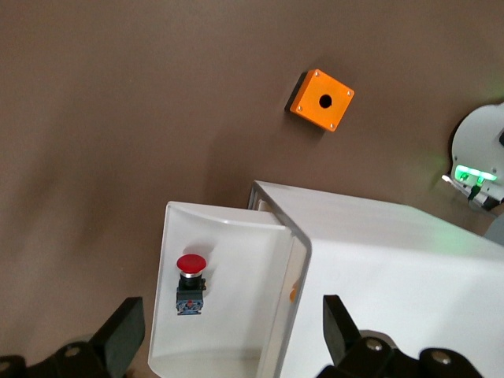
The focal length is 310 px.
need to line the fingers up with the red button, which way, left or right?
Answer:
left
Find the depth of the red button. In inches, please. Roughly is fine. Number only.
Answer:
16
